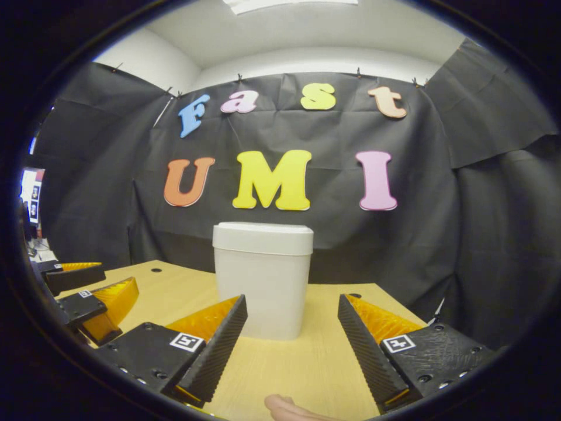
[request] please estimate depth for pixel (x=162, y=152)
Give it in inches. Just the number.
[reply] 37.4
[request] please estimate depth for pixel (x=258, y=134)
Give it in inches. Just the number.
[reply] 34.3
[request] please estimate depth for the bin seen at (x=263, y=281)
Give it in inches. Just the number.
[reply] 13.2
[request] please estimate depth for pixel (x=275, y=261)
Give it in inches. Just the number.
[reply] 13.2
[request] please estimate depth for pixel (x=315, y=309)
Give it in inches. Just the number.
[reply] 20.4
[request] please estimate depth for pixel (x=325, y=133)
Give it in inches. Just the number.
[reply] 32.1
